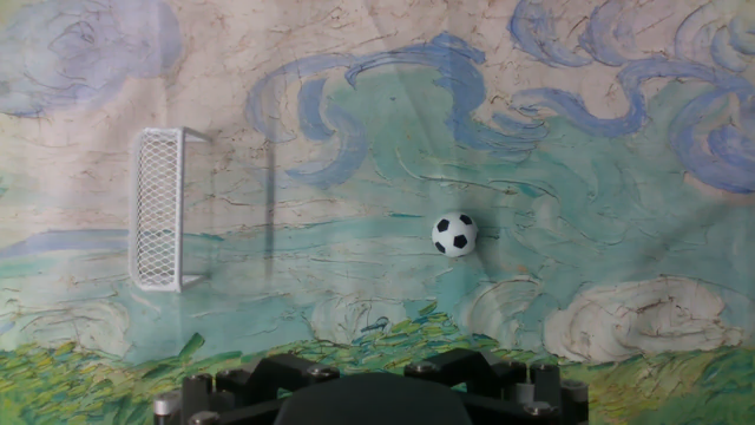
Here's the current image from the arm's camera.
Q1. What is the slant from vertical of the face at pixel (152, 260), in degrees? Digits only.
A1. 89

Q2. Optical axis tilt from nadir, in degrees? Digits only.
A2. 1

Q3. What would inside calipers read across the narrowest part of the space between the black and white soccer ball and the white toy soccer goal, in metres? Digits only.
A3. 0.18

